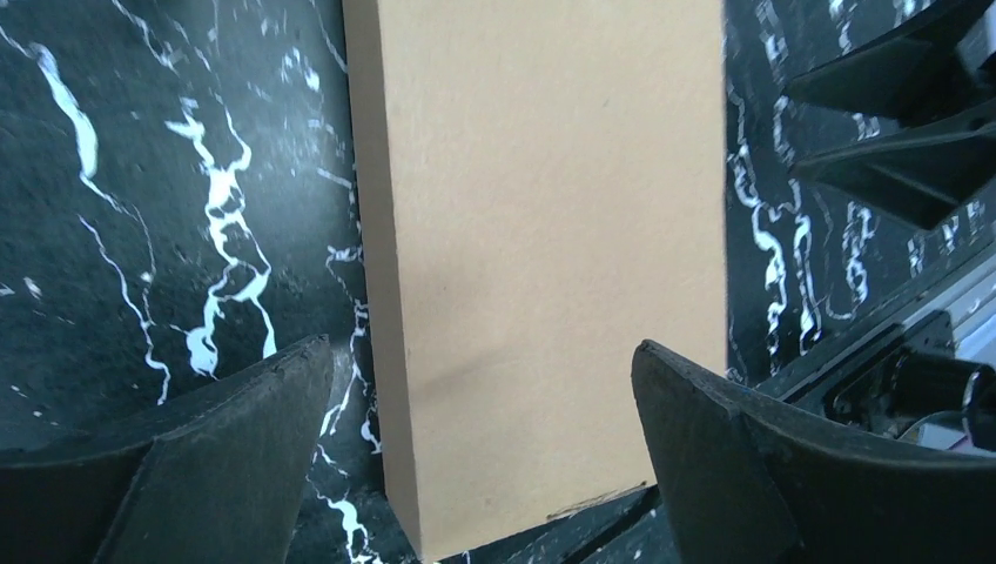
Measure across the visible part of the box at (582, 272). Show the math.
Physical size ≈ 18.5 cm
Opposite edges: (367, 280), (723, 268)
Size in pixels = √((723 - 367)² + (280 - 268)²) = 356 px
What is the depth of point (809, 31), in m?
0.39
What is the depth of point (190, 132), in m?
0.21
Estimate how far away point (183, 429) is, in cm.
7.9
